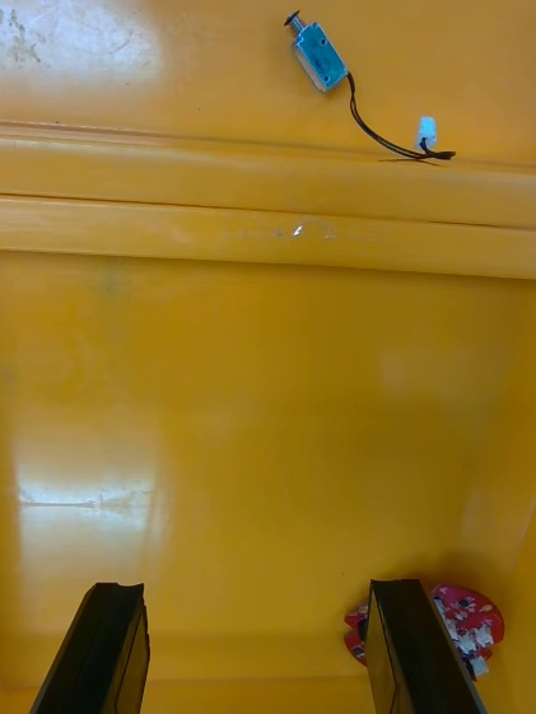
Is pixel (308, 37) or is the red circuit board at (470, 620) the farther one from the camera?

the red circuit board at (470, 620)

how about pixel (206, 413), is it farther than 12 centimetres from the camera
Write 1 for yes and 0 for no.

1

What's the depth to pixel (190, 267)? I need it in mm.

212 millimetres

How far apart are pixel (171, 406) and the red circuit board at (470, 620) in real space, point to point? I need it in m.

0.211 metres

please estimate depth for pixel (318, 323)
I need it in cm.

22.6 centimetres

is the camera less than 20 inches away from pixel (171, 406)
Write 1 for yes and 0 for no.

1

